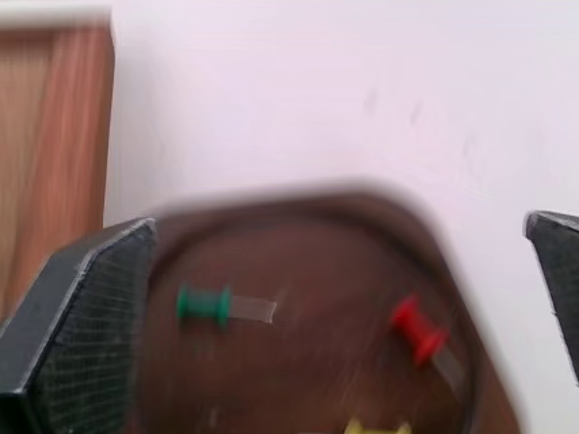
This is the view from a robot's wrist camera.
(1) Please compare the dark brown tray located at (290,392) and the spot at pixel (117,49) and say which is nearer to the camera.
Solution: The dark brown tray located at (290,392)
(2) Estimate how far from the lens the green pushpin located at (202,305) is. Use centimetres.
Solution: ~13.3cm
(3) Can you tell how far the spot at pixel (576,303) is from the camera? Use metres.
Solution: ~0.087m
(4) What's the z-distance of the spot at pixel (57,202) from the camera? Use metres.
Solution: ~0.141m
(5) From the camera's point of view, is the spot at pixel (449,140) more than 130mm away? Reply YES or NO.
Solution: YES
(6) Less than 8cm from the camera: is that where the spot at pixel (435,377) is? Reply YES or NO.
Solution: NO
